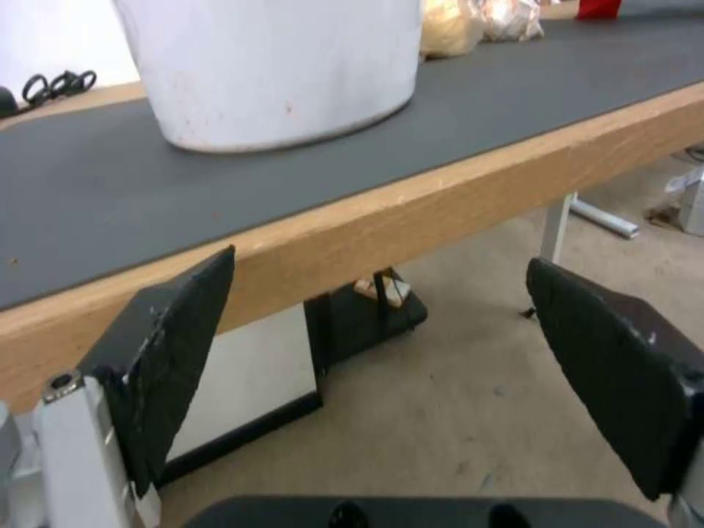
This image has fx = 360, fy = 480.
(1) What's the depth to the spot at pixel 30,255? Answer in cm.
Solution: 14.4
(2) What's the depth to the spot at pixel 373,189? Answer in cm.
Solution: 15.9
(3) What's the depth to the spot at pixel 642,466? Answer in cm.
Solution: 8.0
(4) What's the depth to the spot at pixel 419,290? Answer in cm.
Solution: 144.2
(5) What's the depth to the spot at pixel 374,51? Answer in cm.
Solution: 19.7
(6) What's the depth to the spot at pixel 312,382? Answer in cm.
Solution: 107.6
